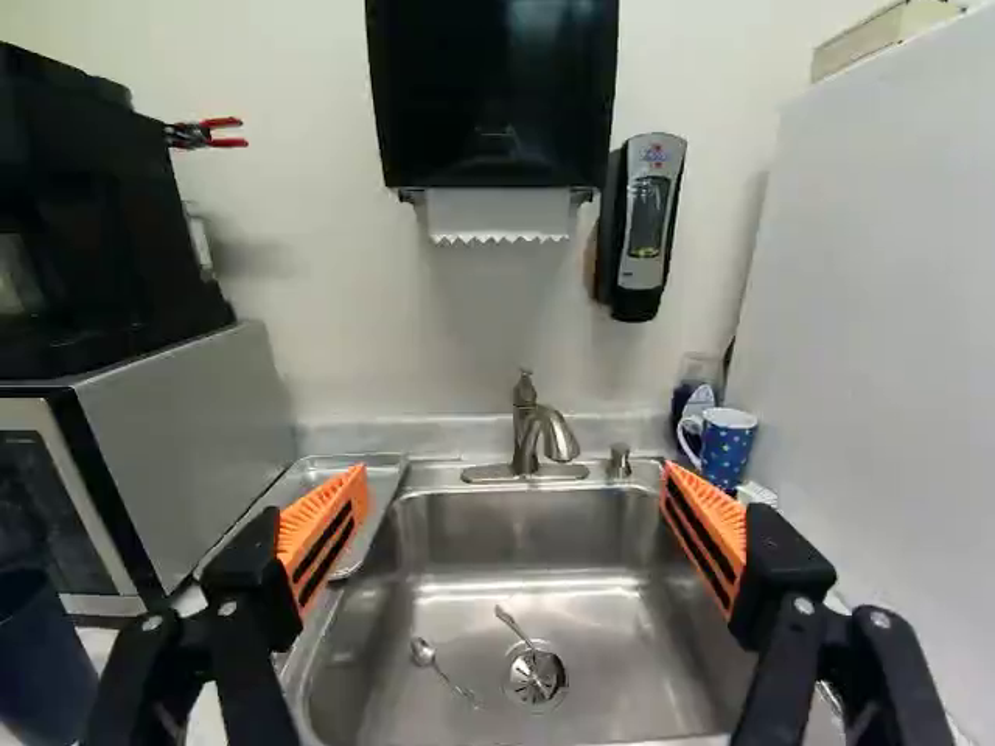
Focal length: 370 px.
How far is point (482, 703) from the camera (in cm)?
56.8
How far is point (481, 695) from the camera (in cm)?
57.8
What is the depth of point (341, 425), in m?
0.798
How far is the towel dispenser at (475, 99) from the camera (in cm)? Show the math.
Real span ≈ 28.6 cm
Endpoints: (373, 99), (613, 99)
Span in pixels = 613 − 373 = 240 px
Depth = focal length × real span / span in pixels = 370 × 28.6 / 240 = 44.1 cm
